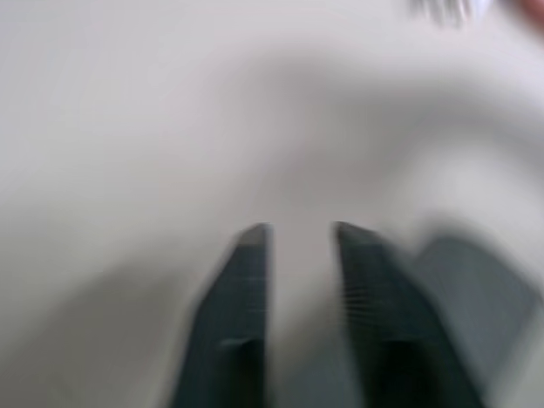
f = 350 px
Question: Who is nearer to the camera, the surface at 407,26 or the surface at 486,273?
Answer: the surface at 486,273

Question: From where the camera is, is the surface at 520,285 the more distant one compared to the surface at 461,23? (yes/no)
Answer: no

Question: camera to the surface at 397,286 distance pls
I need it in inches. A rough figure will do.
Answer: 3 inches

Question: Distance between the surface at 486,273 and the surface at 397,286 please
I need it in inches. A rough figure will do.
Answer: 6 inches

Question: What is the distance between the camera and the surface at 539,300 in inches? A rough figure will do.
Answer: 7 inches

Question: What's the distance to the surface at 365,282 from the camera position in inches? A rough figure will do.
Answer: 3 inches

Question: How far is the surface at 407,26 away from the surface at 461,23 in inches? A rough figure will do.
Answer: 3 inches

